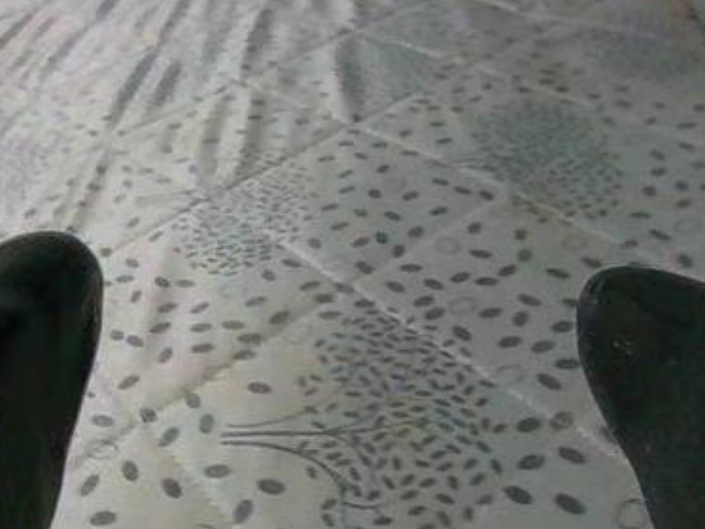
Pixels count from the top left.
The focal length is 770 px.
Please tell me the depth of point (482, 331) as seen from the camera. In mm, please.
It's roughly 299 mm from the lens.
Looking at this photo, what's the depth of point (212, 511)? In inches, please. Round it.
Roughly 10 in.
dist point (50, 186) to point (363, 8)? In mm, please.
About 279 mm apart.
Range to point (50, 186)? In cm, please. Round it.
About 42 cm.
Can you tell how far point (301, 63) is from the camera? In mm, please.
Its depth is about 508 mm.
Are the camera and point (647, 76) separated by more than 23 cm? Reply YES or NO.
YES
